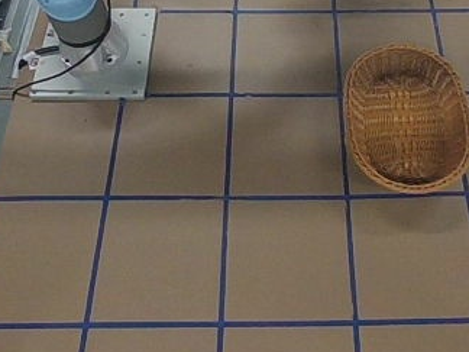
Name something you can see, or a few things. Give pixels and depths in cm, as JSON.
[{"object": "woven wicker basket", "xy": [408, 119], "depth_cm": 112.7}]
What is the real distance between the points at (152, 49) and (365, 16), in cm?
51.0
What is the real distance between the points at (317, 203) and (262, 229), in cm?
12.0
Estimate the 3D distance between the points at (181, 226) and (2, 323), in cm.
35.0
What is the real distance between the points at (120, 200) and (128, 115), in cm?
19.7
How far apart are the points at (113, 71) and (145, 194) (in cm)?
30.6
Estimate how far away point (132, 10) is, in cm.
128.1
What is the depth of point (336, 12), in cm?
129.7
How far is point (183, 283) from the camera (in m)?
0.978
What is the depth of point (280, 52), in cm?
123.7
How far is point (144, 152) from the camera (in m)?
1.115
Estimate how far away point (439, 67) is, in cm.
114.2
